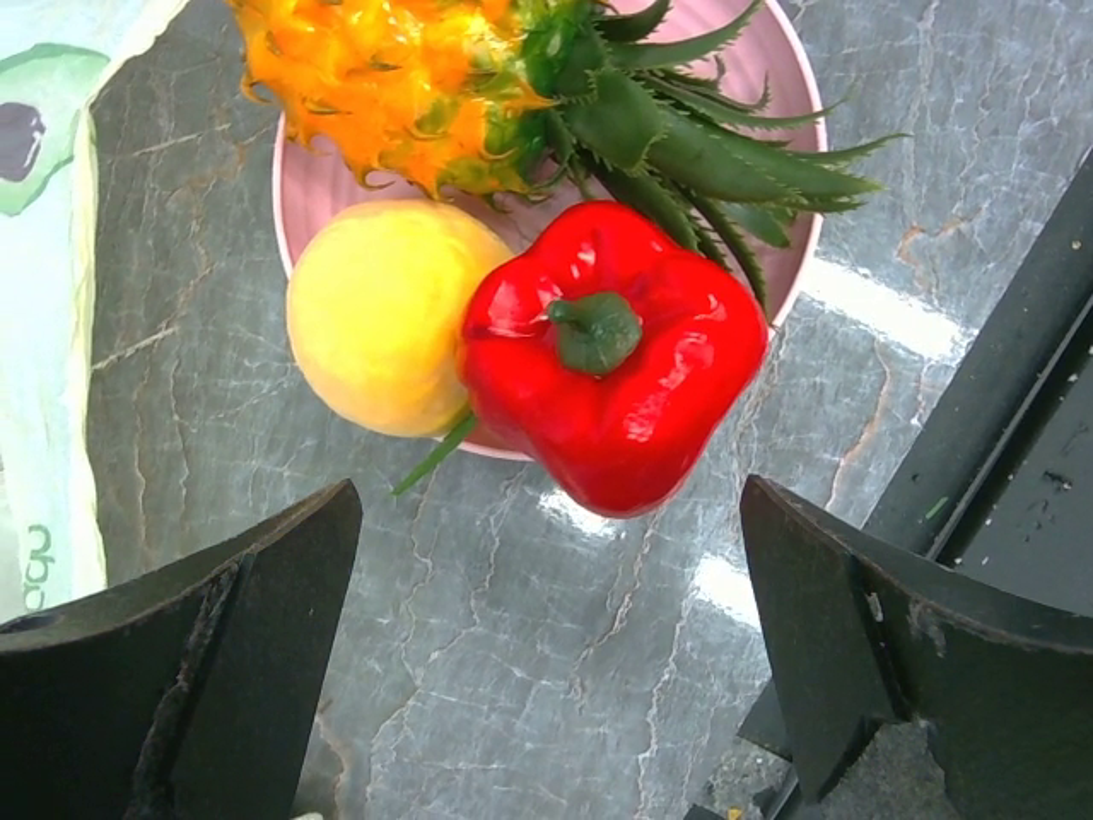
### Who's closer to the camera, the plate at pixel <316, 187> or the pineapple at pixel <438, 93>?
the pineapple

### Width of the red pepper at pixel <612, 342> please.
roughly 6.8 cm

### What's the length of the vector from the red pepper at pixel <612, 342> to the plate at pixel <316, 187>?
roughly 17.0 cm

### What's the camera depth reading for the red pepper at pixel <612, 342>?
roughly 15.4 cm

